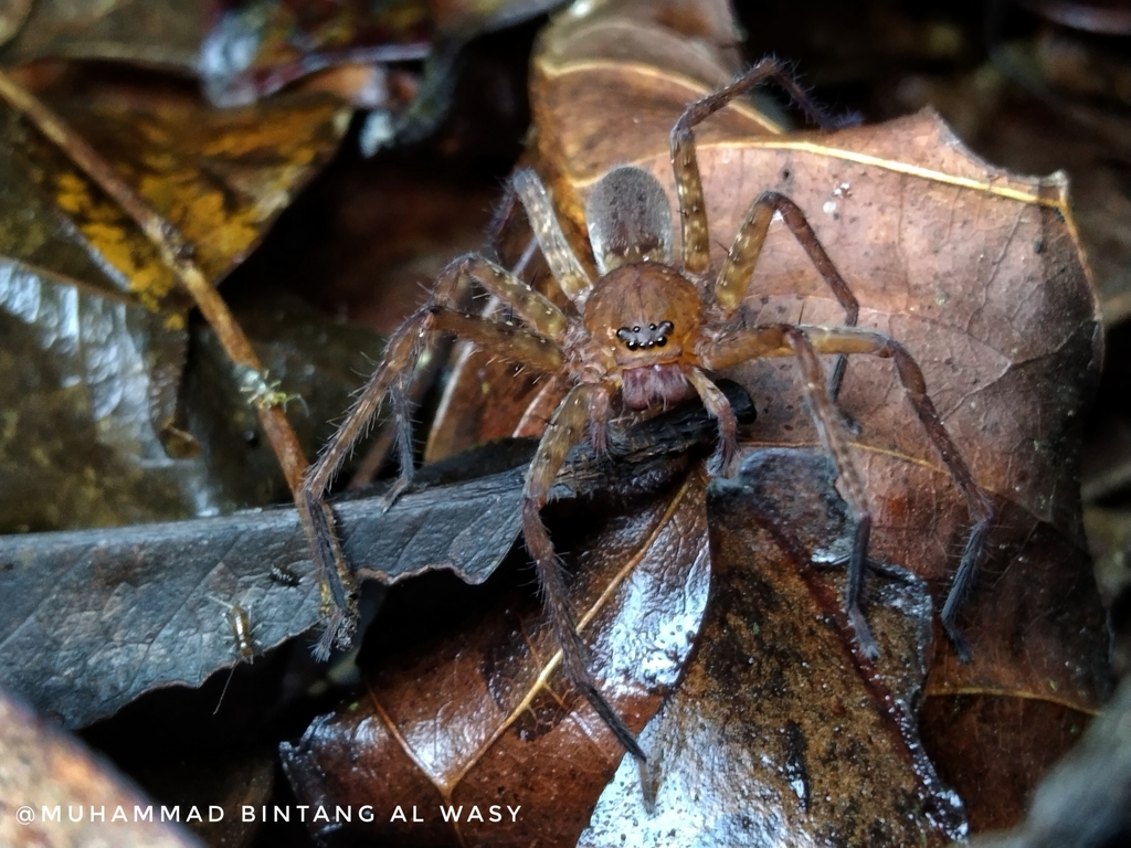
Question: open gripper how much for the spider at pixel [640, 364]? Round it. Answer in a sentence.
Answer: The span of the spider at pixel [640, 364] from edge to edge is 5 centimetres.

Question: Estimate the camera's range to the brown dry leaf at pixel [185, 173]. Round it. Answer in a sentence.
Answer: The brown dry leaf at pixel [185, 173] appears at a camera distance of 12 centimetres.

Question: Depth of the spider at pixel [640, 364] from the viewer? Round it. Answer in a sentence.
Answer: The photo places the spider at pixel [640, 364] at a depth of 11 centimetres.

